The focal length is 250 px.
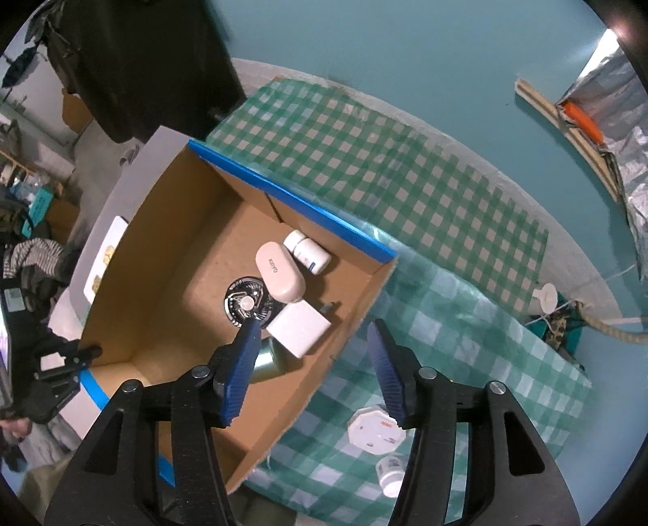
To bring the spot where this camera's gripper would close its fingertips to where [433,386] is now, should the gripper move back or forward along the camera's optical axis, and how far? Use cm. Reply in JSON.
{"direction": "back", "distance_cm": 6.2}

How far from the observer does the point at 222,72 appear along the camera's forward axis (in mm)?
789

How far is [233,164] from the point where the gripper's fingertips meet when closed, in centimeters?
15.0

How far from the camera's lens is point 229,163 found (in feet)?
0.63

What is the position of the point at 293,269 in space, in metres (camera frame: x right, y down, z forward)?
(-0.020, 0.008, 0.242)

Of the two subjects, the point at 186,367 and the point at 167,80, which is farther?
the point at 167,80

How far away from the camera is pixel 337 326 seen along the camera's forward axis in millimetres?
266

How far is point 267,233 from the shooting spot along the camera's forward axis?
0.961ft

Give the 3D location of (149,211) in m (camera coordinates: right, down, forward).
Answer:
(-0.165, -0.051, 0.208)

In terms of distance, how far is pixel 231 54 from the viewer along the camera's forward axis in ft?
2.41

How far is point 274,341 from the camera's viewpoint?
0.24 metres

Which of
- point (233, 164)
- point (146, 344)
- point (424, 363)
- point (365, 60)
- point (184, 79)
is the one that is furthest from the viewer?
point (184, 79)

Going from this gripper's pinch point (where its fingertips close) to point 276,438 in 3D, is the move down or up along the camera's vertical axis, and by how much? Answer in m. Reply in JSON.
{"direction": "down", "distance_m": 0.093}

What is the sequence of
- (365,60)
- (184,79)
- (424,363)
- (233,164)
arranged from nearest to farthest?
(233,164) < (424,363) < (365,60) < (184,79)

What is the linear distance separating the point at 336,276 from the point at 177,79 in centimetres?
94.2

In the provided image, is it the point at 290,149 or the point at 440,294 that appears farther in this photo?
the point at 290,149

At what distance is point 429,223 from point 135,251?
0.65 m

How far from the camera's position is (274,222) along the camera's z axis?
0.29 metres

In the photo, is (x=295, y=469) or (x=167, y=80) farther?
(x=167, y=80)

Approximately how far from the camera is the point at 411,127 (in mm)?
653

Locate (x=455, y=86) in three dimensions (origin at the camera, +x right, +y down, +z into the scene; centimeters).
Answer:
(35.5, -43.9, 43.6)

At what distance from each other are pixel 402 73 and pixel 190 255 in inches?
26.51

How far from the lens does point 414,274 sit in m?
0.27

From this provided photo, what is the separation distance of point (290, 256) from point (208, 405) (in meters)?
0.21

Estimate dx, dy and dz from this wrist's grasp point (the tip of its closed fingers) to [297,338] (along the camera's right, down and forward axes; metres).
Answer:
(-0.017, 0.040, 0.110)

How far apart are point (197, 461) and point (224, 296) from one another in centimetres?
22.6

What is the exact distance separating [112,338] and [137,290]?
2.99 inches
